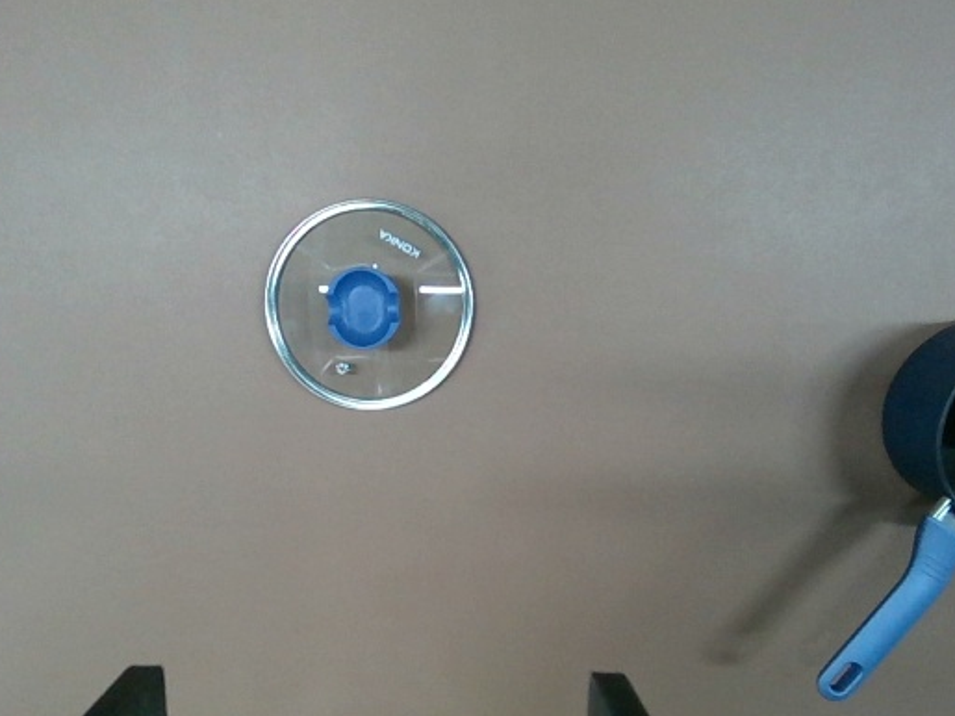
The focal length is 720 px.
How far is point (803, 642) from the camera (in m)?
0.65
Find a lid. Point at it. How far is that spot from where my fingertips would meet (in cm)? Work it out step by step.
Where the fingertips would meet: pixel (377, 713), depth ≈ 16.4 cm
Lid: pixel (369, 299), depth ≈ 54.3 cm
Ahead = object depth − fingertip depth = 54.3 − 16.4 = 37.9 cm
Right of the fingertips ≈ -3.0 cm
Down from the fingertips ≈ -17.0 cm
Distance = √(ahead² + right² + down²) = √(37.9² + (-3.0)² + (-17.0)²) = 41.6 cm
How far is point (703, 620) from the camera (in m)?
0.65
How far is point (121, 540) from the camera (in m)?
0.65
